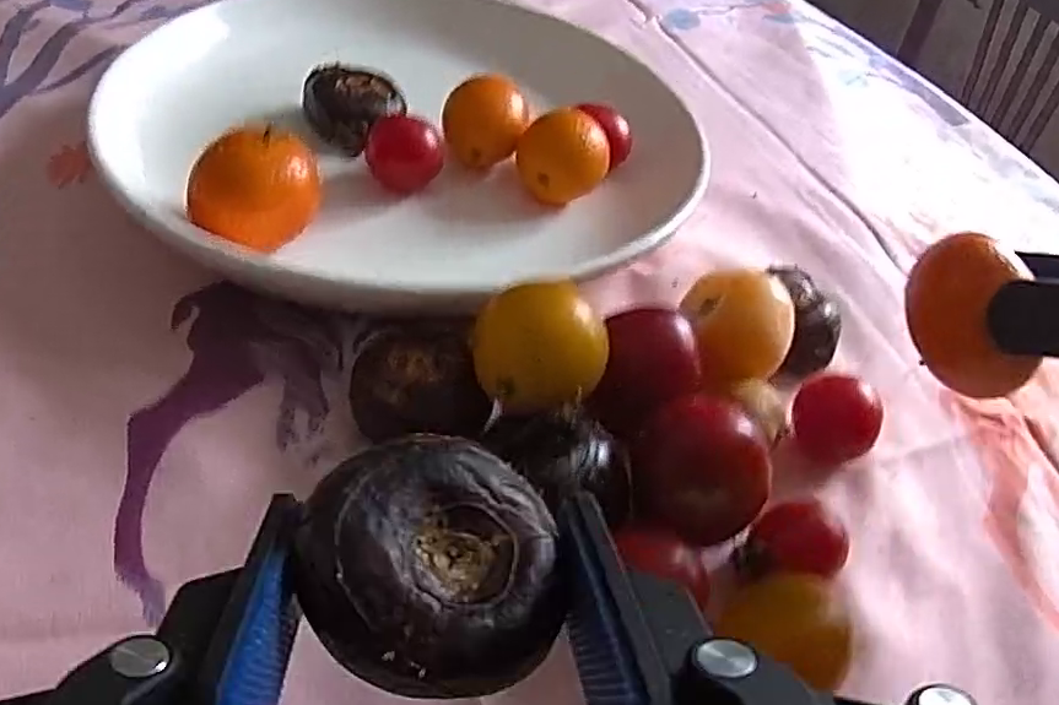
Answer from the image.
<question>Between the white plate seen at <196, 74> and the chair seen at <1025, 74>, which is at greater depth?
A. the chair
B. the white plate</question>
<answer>A</answer>
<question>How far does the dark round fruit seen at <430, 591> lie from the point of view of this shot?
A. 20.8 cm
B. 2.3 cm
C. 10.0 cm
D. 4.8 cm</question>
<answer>C</answer>
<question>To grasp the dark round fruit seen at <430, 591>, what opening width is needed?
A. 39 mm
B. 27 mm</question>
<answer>A</answer>
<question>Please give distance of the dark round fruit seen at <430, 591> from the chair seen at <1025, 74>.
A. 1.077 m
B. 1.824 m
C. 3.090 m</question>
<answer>A</answer>
